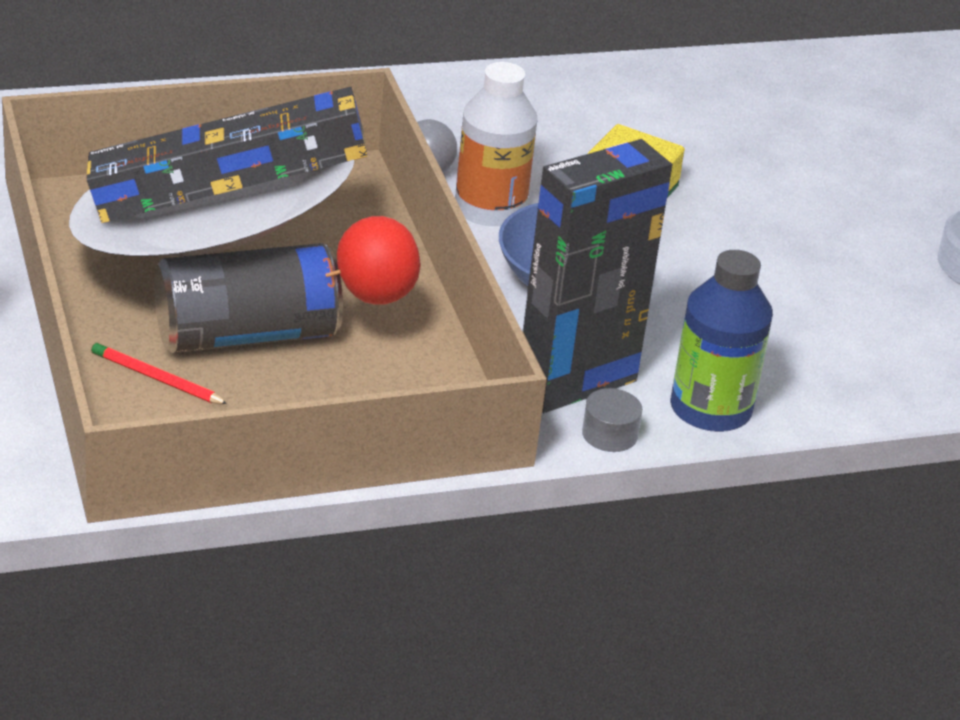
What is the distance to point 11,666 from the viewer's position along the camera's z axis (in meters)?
2.24

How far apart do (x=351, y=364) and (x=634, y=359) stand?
0.651 feet

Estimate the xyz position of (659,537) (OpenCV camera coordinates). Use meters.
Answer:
(0.196, 0.193, 2.480)

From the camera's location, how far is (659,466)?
154.4 centimetres

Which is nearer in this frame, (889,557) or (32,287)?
(32,287)

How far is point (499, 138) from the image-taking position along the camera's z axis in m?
1.70

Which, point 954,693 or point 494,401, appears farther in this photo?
point 954,693

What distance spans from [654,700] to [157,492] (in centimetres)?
95.4

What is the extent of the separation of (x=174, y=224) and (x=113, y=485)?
259 mm

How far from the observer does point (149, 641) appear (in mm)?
2287

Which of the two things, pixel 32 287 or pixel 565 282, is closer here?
pixel 565 282

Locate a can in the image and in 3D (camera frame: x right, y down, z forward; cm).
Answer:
(247, 297), at (-15.9, -4.3, 155.8)

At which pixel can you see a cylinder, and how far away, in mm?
(612,420), 1536 mm

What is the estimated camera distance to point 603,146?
5.866 ft

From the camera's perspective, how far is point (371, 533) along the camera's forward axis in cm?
244.4

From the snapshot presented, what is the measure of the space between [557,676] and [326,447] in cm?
89.2

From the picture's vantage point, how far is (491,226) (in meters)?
1.75

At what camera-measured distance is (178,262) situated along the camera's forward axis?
156.2 centimetres

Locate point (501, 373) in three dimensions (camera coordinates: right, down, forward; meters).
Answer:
(0.015, 0.009, 1.560)
